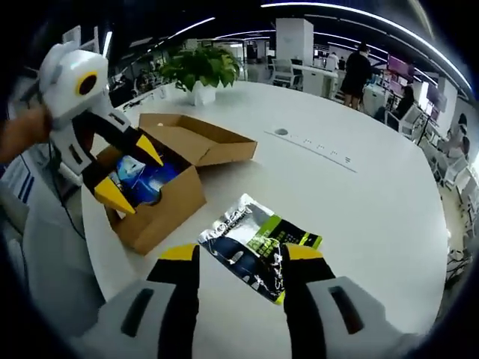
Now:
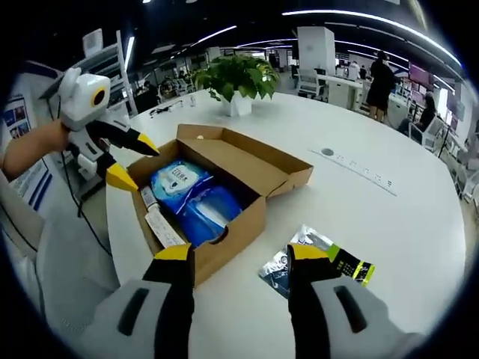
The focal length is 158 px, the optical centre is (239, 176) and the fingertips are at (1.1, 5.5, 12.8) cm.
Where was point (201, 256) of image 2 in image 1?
[140, 216]
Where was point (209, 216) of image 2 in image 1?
[154, 187]
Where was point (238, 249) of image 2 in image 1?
[180, 220]
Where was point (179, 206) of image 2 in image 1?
[134, 181]
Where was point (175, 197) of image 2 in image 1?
[133, 176]
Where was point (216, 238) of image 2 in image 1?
[153, 201]
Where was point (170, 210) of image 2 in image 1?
[128, 187]
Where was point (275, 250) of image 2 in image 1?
[214, 219]
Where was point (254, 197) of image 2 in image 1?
[186, 167]
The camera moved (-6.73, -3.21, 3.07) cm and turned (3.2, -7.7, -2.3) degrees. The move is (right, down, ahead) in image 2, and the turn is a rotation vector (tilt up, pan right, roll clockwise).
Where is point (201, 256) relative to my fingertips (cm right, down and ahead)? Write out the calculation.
In image 1: (140, 216)
Lens distortion: too large to triangulate
Depth by eye: about 16.0 cm
Right of the camera: about -4.4 cm
Down from the camera: about 9.0 cm
Offset = (right, down, depth) - fingertips = (-4.4, 9.0, 16.0) - (1.1, 5.5, 12.8) = (-5.5, 3.5, 3.2) cm
Is that point where the fingertips would close? no
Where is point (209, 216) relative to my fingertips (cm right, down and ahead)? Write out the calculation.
In image 1: (154, 187)
Lens distortion: too large to triangulate
Depth by eye: about 22.8 cm
Right of the camera: about -4.6 cm
Down from the camera: about 5.9 cm
Offset = (right, down, depth) - fingertips = (-4.6, 5.9, 22.8) - (1.1, 5.5, 12.8) = (-5.7, 0.4, 10.0) cm
Is that point where the fingertips would close? no
